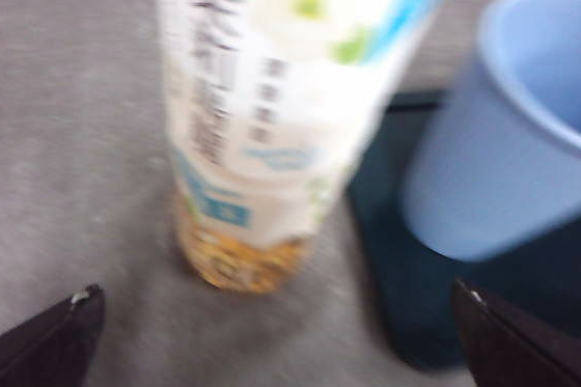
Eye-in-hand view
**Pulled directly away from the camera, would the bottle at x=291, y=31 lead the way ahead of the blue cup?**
no

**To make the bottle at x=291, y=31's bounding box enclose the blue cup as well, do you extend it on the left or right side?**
right

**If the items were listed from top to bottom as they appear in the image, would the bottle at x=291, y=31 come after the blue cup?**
no

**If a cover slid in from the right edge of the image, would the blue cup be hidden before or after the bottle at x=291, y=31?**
before

